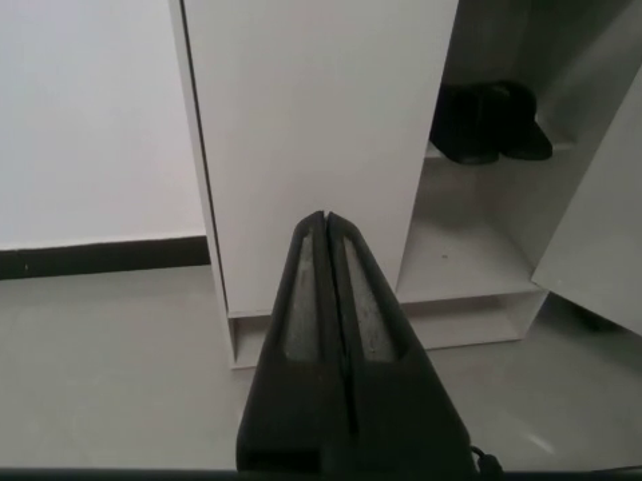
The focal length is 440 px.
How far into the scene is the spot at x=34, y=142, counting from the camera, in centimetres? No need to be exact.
70
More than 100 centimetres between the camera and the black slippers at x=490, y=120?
no
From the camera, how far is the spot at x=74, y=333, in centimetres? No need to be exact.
77
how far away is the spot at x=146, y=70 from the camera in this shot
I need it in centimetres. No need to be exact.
66
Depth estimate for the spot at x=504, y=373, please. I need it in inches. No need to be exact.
31
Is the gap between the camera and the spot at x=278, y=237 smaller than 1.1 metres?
yes
